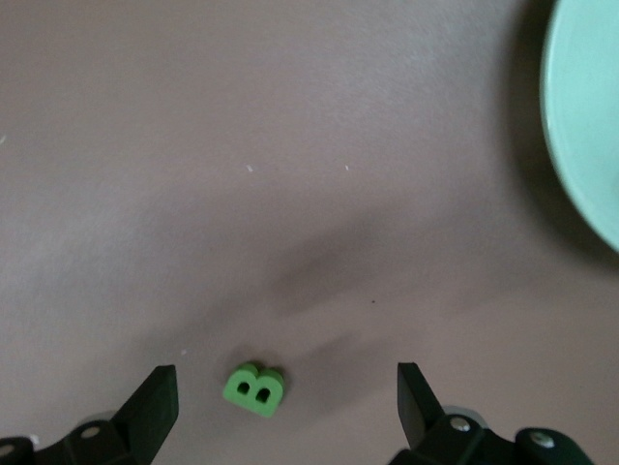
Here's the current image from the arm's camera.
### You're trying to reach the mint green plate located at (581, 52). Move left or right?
right

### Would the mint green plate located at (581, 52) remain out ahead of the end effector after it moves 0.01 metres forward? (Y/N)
Y

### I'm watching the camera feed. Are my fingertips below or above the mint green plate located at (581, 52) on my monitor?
below

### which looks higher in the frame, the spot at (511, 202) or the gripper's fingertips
the spot at (511, 202)

